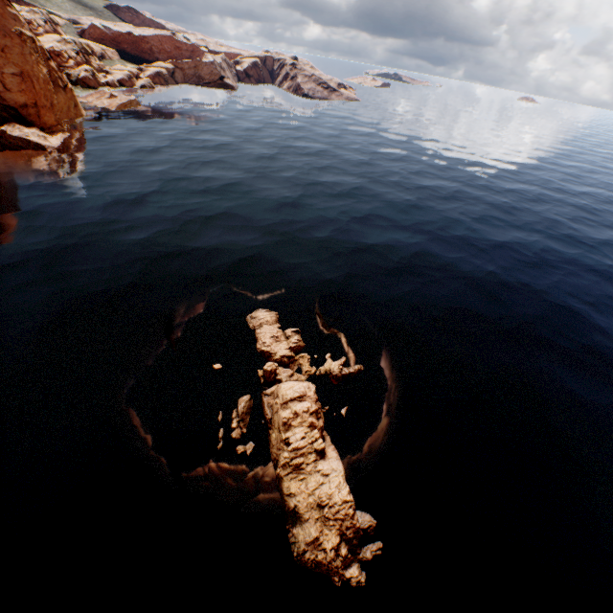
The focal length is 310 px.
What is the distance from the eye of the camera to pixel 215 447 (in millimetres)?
17031

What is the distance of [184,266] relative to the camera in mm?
28969

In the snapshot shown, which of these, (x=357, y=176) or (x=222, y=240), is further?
(x=357, y=176)

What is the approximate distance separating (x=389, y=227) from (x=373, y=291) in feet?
50.1

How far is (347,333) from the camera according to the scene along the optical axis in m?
25.1

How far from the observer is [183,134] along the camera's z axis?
6081 cm

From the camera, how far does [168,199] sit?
38906mm

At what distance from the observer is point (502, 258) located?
3862 centimetres

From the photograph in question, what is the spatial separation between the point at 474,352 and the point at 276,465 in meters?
18.5

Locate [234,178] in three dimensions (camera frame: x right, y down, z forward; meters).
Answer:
(-11.08, -19.59, 46.97)

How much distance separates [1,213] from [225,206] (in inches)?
898

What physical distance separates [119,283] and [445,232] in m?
39.6

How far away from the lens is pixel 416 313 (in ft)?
92.4

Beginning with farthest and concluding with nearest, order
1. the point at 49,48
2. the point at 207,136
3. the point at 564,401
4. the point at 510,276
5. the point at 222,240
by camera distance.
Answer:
1. the point at 49,48
2. the point at 207,136
3. the point at 510,276
4. the point at 222,240
5. the point at 564,401

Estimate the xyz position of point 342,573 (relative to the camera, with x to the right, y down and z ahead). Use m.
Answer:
(1.59, 11.83, 13.59)

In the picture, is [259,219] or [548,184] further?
[548,184]

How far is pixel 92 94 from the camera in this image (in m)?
71.6

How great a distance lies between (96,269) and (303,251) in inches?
772

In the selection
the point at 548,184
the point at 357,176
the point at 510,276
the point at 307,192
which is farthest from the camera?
the point at 548,184

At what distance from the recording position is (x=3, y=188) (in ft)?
117

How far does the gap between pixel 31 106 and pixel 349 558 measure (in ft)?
239

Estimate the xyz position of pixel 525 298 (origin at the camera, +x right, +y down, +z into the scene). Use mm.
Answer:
(23162, -862, 32438)

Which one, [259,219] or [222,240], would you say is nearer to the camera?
[222,240]
